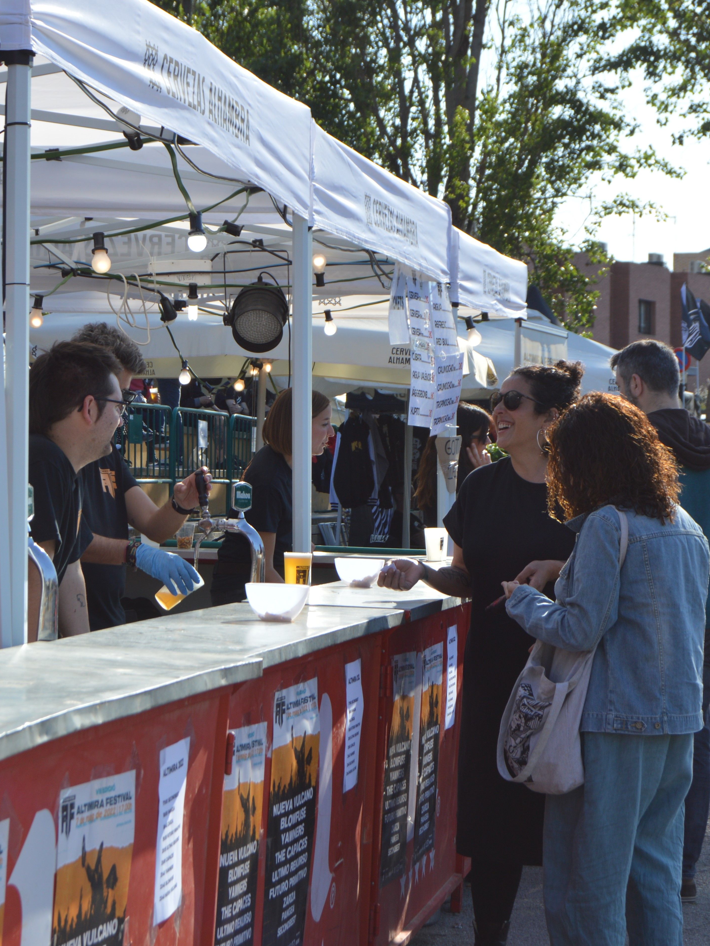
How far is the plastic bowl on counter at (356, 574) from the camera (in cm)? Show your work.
Edge pixels: (334, 562), (385, 565)
Actual size ≈ 18.5 cm
Apparent size = √((385 − 334)² + (565 − 562)²) = 51 px
Focal length ≈ 1240 px
Distance from the camera = focal length × actual size ÷ apparent size = 1240 × 18.5 ÷ 51 = 449.8 cm
